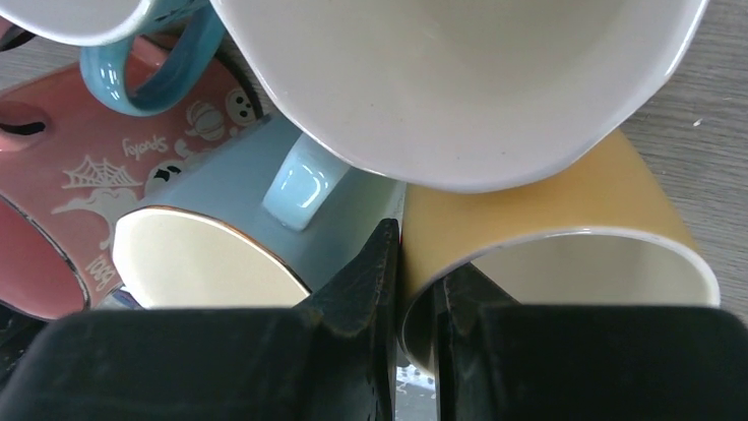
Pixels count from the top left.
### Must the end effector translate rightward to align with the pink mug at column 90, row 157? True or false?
False

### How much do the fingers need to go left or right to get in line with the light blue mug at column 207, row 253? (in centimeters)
6.4 cm left

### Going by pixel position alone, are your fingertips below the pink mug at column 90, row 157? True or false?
True

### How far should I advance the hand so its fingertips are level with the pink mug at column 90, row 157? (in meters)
About 0.025 m

